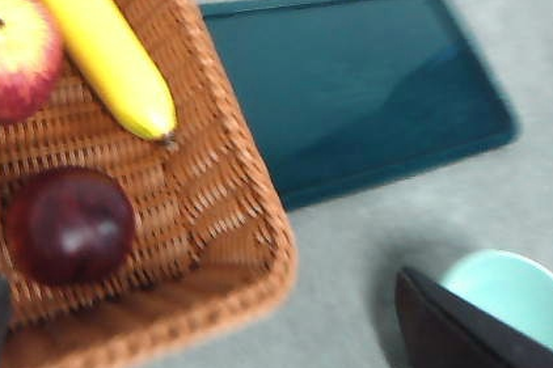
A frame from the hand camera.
<question>In comparison with the wicker basket near <237, 173>, is the plum near <67, 224> positioned left or right in the photo?</question>
<answer>left</answer>
<question>Fingers open to 10 cm. Is the plum near <67, 224> too wide for them? Write 1 for yes and 0 for no.</question>
<answer>0</answer>
